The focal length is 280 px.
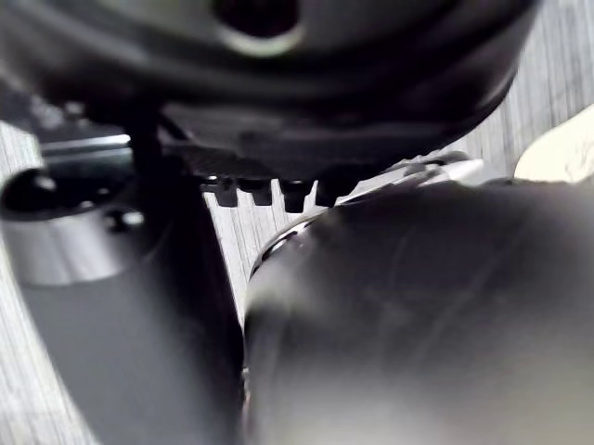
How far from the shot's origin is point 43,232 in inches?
1.45

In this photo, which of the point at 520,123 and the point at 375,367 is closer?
the point at 375,367

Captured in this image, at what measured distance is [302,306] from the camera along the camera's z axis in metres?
0.08

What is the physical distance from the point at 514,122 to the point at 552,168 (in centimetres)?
11.5

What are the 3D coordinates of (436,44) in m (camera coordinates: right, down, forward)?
(0.018, -0.024, 0.037)

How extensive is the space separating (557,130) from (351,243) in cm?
68.3

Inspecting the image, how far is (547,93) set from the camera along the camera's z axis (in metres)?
0.53

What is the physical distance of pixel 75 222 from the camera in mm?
37

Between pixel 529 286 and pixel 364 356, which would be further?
pixel 364 356

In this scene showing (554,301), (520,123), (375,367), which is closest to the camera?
(554,301)

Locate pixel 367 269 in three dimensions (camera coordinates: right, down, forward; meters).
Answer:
(0.017, 0.011, 0.071)

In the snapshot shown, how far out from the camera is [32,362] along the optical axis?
2.030 ft

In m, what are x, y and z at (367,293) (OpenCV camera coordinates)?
(0.016, 0.016, 0.067)

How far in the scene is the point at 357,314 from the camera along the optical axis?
0.07 m

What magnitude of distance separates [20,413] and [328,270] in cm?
99.9

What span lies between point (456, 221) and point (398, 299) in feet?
0.07

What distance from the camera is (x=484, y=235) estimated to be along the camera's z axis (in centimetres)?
4.5

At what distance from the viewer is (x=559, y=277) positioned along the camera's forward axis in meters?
0.04

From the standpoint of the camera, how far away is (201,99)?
4.2 cm

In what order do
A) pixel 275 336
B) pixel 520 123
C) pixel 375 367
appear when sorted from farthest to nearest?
pixel 520 123 > pixel 275 336 > pixel 375 367

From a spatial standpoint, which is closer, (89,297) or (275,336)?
(89,297)

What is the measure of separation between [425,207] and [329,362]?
0.04m

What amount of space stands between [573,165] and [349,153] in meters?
0.71
